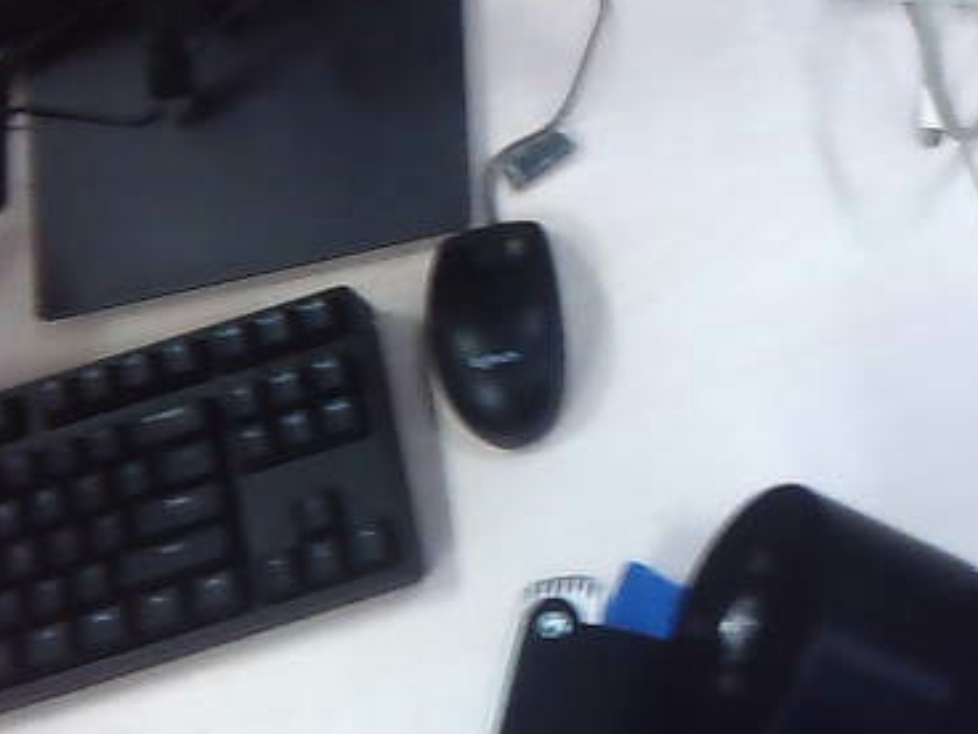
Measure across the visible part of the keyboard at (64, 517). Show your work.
Real span ≈ 13.8 cm
Opposite edges: (23, 384), (114, 676)
Span in the image = √((114 - 23)² + (676 - 384)²) = 306 px
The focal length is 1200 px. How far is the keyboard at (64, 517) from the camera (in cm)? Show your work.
Distance = focal length · real span / span in the image = 1200 · 13.8 / 306 = 54.1 cm
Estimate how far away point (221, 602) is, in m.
0.50
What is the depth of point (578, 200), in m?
0.58
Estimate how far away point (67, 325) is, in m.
0.60
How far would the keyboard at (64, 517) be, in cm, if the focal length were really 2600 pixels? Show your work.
Distance = focal length · real span / span in the image = 2600 · 13.8 / 306 = 117.3 cm
